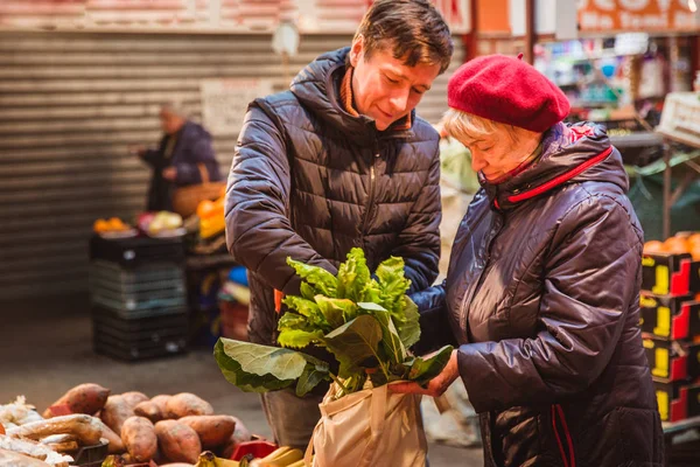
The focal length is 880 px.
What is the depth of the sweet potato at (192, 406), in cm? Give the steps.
Edges: (165, 411), (211, 406)
Actual size ~ 17.5 cm
Size in the image = sqrt((211 - 165)**2 + (411 - 406)**2) = 46 px
Depth = focal length * actual size / size in the image = 880 * 17.5 / 46 = 334.8 cm
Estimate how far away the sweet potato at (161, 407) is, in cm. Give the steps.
Edges: (163, 394), (163, 418)
Actual size ~ 9.2 cm
Size in the image = 418 - 394 = 24 px
Depth = focal length * actual size / size in the image = 880 * 9.2 / 24 = 337.3 cm
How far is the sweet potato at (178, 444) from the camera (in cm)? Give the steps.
Edges: (157, 442), (200, 442)
Actual size ~ 14.7 cm
Size in the image = 200 - 157 = 43 px
Depth = focal length * actual size / size in the image = 880 * 14.7 / 43 = 300.8 cm
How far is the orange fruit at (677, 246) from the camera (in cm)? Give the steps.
Edges: (663, 243), (688, 243)
Actual size ~ 13.4 cm
Size in the image = 688 - 663 = 25 px
Depth = focal length * actual size / size in the image = 880 * 13.4 / 25 = 471.7 cm
